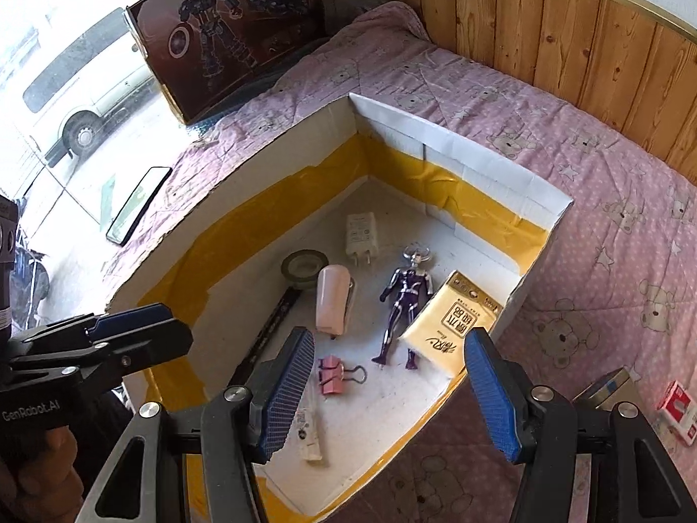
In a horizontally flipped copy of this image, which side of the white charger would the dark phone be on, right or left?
right
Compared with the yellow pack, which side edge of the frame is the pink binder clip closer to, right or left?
left
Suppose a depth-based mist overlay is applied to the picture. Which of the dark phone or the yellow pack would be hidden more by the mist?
the dark phone
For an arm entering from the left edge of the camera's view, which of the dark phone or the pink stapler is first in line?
the dark phone
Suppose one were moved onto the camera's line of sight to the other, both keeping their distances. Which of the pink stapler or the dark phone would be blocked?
the dark phone
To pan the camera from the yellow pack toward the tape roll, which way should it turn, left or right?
left
